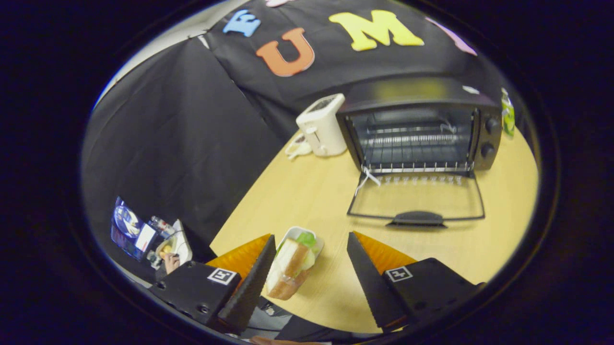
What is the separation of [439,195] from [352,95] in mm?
324

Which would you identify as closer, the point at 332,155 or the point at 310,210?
the point at 310,210

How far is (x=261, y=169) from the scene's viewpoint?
92.2 centimetres

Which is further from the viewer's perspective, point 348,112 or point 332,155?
point 332,155

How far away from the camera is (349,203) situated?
323 mm

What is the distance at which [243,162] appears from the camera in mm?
848

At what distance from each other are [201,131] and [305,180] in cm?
67.4

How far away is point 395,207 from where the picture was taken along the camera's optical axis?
26.4 cm

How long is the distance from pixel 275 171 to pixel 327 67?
547 millimetres

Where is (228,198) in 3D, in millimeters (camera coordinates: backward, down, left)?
(-833, 131, 485)

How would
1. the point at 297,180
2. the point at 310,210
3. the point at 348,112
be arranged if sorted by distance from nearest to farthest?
1. the point at 348,112
2. the point at 310,210
3. the point at 297,180

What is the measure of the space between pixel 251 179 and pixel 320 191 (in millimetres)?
632

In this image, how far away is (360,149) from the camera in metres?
0.308

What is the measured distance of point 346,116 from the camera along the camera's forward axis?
0.845ft

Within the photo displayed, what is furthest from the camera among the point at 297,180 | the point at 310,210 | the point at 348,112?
the point at 297,180

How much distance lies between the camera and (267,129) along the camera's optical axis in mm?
882

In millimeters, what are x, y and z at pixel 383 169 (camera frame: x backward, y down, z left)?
(-325, -24, -164)

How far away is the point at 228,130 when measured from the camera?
29.49 inches

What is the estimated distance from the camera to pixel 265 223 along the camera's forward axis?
0.392 metres

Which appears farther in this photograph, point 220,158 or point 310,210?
point 220,158

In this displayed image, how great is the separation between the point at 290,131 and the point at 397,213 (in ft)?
2.558

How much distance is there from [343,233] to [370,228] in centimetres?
5.1

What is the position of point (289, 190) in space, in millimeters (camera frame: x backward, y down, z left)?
(-454, 39, 62)
